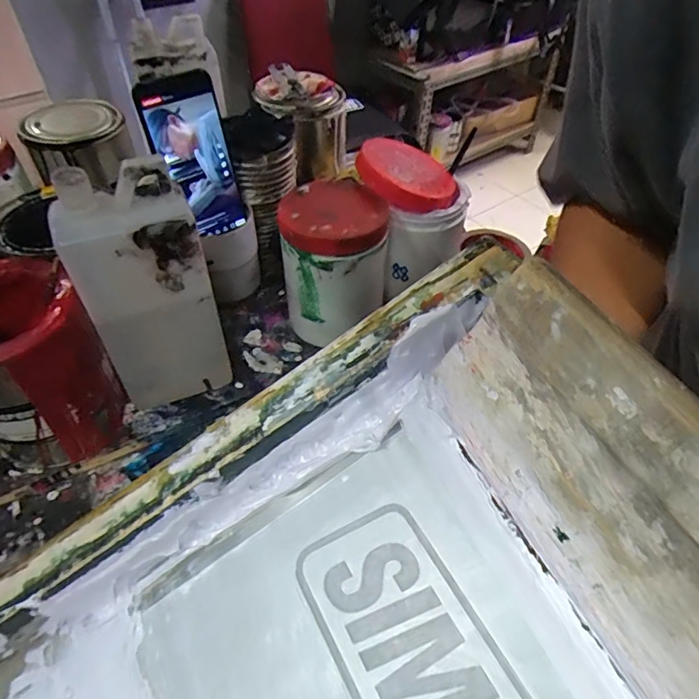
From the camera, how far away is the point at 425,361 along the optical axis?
0.302 m

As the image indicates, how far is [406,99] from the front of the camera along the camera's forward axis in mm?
1907

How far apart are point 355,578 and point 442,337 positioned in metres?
0.143

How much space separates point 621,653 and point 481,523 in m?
0.076

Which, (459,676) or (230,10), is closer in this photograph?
(459,676)

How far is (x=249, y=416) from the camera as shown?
0.291m

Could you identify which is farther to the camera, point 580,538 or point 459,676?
point 459,676

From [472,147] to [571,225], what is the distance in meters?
2.260

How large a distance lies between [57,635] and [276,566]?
143 mm

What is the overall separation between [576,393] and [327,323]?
311 mm

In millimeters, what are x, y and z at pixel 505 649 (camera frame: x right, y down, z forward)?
(72, 138, 230)

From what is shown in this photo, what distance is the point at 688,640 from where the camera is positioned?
0.581 ft

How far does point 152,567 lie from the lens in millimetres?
301

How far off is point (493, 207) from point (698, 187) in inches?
96.58

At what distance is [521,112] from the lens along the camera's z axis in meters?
2.434

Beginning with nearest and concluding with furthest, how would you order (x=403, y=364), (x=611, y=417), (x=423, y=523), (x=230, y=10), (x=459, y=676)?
(x=611, y=417)
(x=459, y=676)
(x=423, y=523)
(x=403, y=364)
(x=230, y=10)

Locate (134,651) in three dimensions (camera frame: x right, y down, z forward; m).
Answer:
(-0.121, 0.170, 0.282)

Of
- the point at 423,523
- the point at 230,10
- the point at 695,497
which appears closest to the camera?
the point at 695,497

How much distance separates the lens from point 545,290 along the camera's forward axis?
0.227m

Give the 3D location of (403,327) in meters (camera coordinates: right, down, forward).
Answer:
(0.031, -0.013, 0.288)

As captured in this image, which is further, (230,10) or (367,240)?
(230,10)

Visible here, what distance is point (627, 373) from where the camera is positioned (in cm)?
19.8

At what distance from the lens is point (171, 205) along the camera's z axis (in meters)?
0.361
